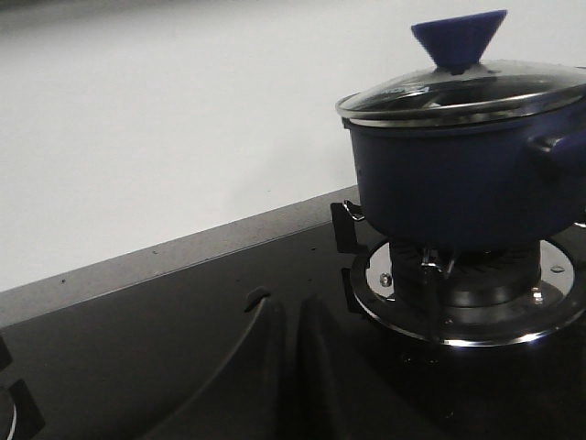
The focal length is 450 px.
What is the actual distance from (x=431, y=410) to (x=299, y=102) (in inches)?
15.40

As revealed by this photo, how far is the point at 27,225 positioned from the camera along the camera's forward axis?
0.513 metres

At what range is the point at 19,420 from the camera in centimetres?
31.9

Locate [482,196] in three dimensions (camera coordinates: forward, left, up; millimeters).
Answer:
(258, -108, 3)

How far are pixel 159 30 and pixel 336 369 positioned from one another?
492mm

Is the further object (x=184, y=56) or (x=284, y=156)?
(x=284, y=156)

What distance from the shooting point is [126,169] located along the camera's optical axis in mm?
524

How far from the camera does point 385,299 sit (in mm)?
346

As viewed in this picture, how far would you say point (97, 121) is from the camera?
0.500m

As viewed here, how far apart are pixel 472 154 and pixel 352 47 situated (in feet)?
1.129

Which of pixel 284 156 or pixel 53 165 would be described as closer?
pixel 53 165

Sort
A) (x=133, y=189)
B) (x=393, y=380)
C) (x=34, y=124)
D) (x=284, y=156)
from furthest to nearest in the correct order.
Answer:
1. (x=284, y=156)
2. (x=133, y=189)
3. (x=34, y=124)
4. (x=393, y=380)

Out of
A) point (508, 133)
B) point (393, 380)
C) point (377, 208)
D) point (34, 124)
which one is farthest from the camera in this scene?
point (34, 124)

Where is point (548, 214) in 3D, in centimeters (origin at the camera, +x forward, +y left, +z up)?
(26.3, -14.7, -0.8)

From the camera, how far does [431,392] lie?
26.5 centimetres

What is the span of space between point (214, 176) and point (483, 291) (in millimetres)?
351

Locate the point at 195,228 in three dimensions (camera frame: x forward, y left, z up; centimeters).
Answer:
(57.2, 12.4, -3.4)

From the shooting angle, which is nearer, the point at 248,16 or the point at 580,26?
the point at 248,16

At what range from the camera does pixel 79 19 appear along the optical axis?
46.5 cm

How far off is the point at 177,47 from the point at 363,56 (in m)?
0.223

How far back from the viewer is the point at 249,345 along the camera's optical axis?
82 mm

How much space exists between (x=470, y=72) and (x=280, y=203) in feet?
1.126

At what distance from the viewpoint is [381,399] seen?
0.063 meters
